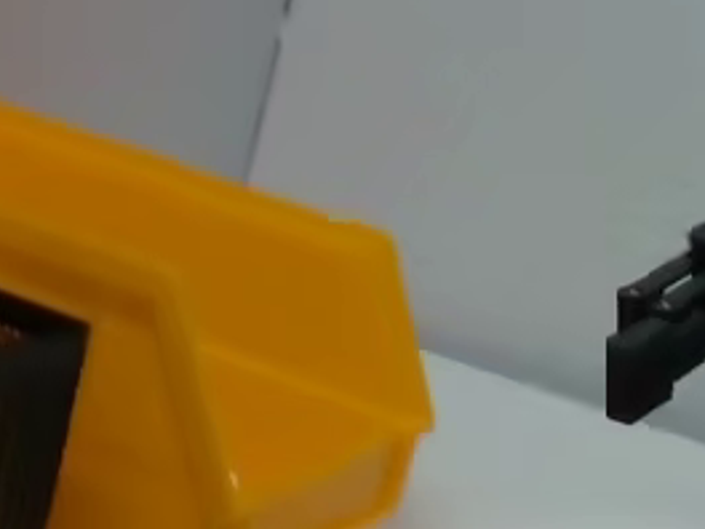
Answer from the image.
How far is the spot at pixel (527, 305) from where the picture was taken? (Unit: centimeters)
The spot at pixel (527, 305) sits about 93.4 cm away.
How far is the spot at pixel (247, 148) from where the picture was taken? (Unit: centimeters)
The spot at pixel (247, 148) sits about 95.3 cm away.
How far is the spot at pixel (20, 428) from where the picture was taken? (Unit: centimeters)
The spot at pixel (20, 428) sits about 41.6 cm away.
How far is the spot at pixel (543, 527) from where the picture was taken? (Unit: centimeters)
The spot at pixel (543, 527) sits about 68.6 cm away.
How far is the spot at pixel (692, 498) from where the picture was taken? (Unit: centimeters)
The spot at pixel (692, 498) sits about 77.1 cm away.
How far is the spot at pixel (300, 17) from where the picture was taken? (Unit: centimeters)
The spot at pixel (300, 17) sits about 94.6 cm away.
